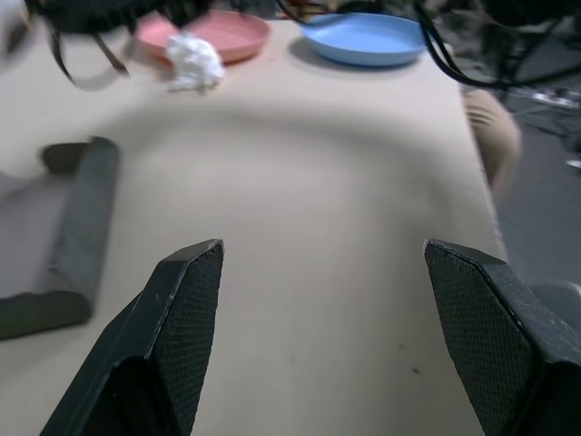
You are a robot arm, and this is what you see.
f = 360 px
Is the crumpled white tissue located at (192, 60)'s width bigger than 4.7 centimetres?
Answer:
yes
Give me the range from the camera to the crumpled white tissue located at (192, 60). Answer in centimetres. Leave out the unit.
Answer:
40.1
